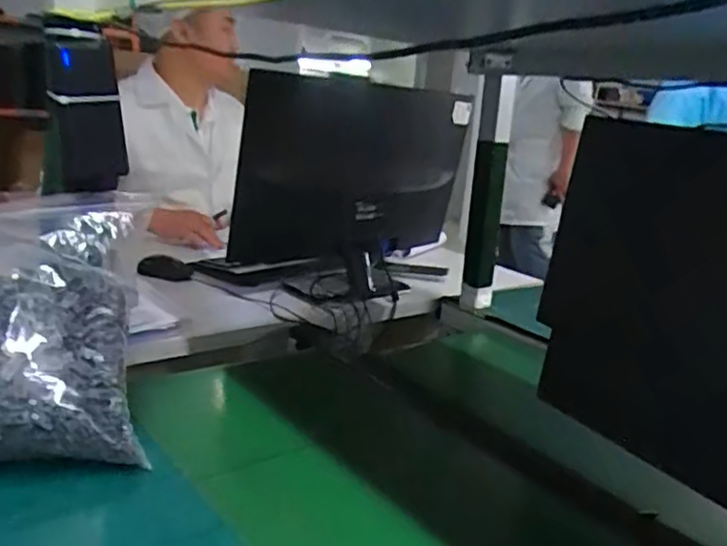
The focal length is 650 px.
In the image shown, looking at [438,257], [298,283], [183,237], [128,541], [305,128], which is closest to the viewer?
[128,541]

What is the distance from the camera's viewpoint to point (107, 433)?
57.1 cm

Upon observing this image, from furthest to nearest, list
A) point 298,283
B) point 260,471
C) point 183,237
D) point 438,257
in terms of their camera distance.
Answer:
point 438,257 → point 183,237 → point 298,283 → point 260,471

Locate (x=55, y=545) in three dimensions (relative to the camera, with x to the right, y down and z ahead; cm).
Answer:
(-24.6, 21.8, 51.7)

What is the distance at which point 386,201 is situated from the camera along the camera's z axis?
1.149 meters

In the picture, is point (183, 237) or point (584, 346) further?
point (183, 237)

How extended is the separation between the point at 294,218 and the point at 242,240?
3.94 inches

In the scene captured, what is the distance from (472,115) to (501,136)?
0.172 m

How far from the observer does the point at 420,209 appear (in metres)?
1.197

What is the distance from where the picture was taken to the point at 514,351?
1.105m

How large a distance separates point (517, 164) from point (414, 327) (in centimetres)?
184.5

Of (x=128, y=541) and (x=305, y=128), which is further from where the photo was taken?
(x=305, y=128)

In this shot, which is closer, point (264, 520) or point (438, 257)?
point (264, 520)

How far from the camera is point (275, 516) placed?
1.725 ft

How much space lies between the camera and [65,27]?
657mm

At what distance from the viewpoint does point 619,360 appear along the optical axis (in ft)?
2.129

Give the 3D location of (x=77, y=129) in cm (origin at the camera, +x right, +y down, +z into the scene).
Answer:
(-30.2, -15.2, 68.2)

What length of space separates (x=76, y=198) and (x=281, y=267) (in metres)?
0.524

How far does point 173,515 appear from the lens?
530 mm

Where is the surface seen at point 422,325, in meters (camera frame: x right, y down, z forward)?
(0.108, 0.097, 1.184)

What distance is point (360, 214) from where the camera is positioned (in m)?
1.121

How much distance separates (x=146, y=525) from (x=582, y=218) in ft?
1.616

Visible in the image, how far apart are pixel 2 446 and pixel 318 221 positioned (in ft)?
2.197
